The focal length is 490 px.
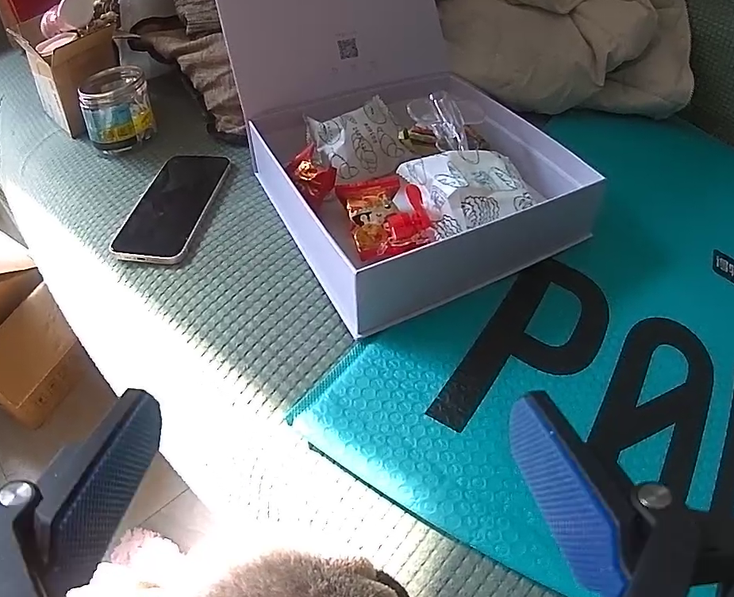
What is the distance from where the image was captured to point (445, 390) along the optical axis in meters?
0.29

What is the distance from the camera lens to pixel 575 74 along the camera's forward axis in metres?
0.49

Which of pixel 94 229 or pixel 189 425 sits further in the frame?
pixel 94 229

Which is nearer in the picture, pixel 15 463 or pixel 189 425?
pixel 189 425

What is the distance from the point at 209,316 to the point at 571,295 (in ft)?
0.88

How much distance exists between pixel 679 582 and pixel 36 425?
2.885 feet

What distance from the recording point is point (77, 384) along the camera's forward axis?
0.71 metres

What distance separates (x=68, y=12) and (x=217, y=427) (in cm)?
53.3

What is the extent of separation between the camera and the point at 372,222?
37.1 cm

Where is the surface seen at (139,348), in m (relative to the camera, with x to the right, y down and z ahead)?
(-0.166, 0.040, 0.330)

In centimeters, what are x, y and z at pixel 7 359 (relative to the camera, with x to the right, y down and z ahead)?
(-49.8, 9.7, 54.4)

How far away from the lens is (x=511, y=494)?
24.8cm

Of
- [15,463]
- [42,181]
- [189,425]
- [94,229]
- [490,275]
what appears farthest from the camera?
[15,463]

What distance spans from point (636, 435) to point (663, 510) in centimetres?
24.4

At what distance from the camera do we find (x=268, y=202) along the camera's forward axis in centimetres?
41.9

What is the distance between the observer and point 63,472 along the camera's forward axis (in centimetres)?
7.4

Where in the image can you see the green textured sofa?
[235, 318]

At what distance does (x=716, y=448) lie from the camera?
0.26m

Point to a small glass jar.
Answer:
(113, 112)

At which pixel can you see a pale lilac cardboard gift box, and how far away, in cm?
(473, 255), 31.9 cm

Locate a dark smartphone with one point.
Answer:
(171, 207)
